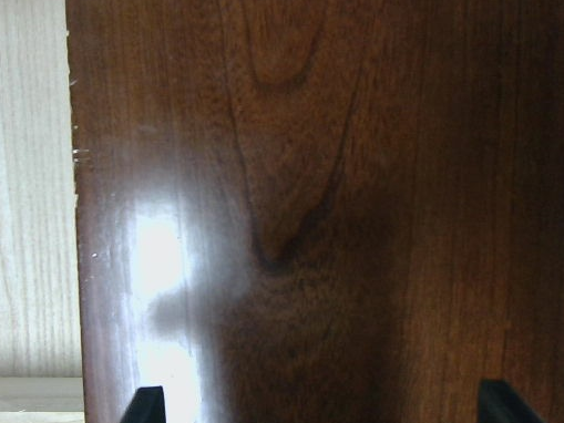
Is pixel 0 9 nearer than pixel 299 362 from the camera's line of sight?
No

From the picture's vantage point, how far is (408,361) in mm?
269

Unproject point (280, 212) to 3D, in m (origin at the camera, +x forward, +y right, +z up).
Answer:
(0.261, -0.001, 0.000)

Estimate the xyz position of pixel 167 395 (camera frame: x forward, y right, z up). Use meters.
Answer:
(0.269, -0.060, -0.097)

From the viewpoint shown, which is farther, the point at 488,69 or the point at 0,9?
the point at 0,9

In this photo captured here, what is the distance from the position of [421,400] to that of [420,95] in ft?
0.52

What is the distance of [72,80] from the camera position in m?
0.26

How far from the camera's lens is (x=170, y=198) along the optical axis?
26.0 centimetres

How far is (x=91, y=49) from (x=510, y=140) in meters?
0.21

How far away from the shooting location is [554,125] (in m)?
0.26

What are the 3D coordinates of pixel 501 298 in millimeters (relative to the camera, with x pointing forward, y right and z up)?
(266, 114, -45)

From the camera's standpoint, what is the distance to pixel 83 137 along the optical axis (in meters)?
0.26

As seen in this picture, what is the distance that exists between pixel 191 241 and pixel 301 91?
0.10 meters

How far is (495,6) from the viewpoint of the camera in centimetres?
25.0

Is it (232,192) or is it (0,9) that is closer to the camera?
(232,192)

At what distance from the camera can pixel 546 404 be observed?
27.2cm

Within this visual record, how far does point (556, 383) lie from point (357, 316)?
0.11 meters

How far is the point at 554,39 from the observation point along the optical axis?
252mm

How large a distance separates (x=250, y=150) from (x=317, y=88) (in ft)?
0.15

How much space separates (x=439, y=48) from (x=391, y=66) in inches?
0.98

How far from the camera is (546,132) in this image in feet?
0.84
